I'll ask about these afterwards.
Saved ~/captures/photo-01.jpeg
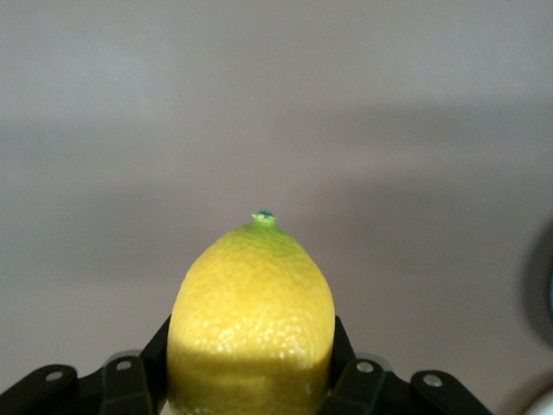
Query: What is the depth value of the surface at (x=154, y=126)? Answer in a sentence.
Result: As far as I can tell, the surface at (x=154, y=126) is 11.2 inches from the camera.
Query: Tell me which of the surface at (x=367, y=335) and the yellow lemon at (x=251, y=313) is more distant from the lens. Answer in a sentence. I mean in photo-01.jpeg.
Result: Comparing how far the surface at (x=367, y=335) and the yellow lemon at (x=251, y=313) are from the camera, the farther is the surface at (x=367, y=335).
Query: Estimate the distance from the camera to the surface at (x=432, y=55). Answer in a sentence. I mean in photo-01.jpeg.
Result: The z-distance from the camera to the surface at (x=432, y=55) is 10.5 inches.
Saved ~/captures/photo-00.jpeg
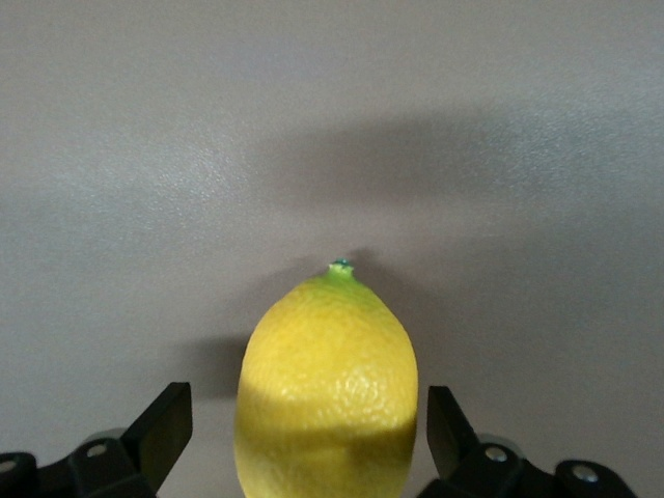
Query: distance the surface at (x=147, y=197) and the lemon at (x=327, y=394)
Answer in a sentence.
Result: From the surface at (x=147, y=197) to the lemon at (x=327, y=394) it is 4.1 inches.
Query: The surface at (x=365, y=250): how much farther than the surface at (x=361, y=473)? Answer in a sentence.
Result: Subtracting the depth of the surface at (x=361, y=473) from that of the surface at (x=365, y=250) gives 1.8 inches.
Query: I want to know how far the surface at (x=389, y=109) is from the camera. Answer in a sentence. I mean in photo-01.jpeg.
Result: As far as I can tell, the surface at (x=389, y=109) is 11.0 inches from the camera.
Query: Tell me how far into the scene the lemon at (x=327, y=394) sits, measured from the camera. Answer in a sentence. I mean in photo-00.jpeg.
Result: The lemon at (x=327, y=394) appears at a camera distance of 4.6 inches.
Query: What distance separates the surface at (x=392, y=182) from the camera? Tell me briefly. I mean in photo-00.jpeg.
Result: The surface at (x=392, y=182) is at a depth of 6.1 inches.
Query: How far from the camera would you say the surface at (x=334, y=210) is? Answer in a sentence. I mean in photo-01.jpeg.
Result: The image puts the surface at (x=334, y=210) at a depth of 12.0 inches.
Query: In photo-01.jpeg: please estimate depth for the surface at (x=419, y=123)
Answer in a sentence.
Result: Looking through the camera, the surface at (x=419, y=123) is about 11.1 inches away.
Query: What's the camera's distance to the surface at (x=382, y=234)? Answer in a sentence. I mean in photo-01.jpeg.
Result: The distance between the lens and the surface at (x=382, y=234) is 12.2 inches.
